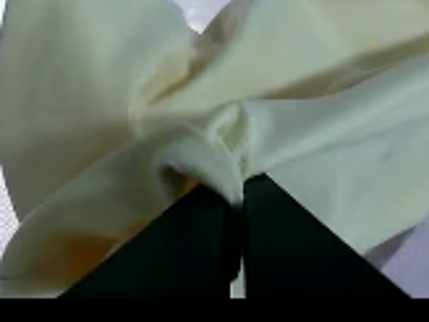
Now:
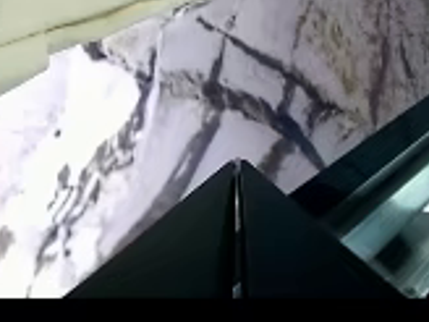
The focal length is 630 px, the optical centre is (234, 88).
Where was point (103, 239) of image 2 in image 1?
out of view
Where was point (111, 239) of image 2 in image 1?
out of view
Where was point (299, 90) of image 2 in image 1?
out of view
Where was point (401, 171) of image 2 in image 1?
out of view
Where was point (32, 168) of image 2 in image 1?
out of view
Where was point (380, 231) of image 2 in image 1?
out of view
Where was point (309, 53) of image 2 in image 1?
out of view
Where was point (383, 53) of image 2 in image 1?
out of view
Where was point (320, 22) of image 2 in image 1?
out of view
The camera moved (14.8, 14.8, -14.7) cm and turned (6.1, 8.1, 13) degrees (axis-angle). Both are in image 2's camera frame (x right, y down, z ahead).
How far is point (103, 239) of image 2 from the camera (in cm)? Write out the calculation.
Same point in image 1: out of view, so can't triangulate
Estimated depth ≈ 47.8 cm
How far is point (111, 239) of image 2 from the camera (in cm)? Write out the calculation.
Same point in image 1: out of view, so can't triangulate
Estimated depth ≈ 48.2 cm
